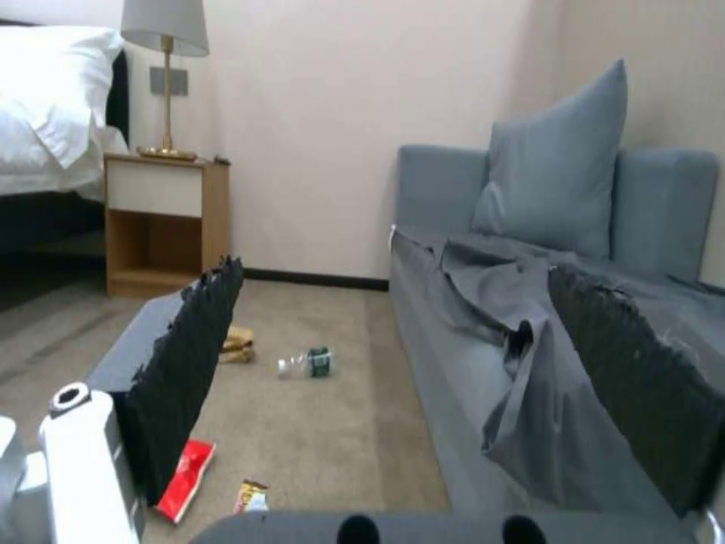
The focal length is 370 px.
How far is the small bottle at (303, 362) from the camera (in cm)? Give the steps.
Real size ~ 16.2 cm
Edge pixels: (278, 364), (333, 361)
Size in the image = sqrt((333 - 278)**2 + (364 - 361)**2) = 55 px
Depth = focal length * real size / size in the image = 370 * 16.2 / 55 = 109.0 cm
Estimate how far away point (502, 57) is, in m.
1.808
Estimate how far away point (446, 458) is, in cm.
67.0
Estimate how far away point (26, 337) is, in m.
1.125
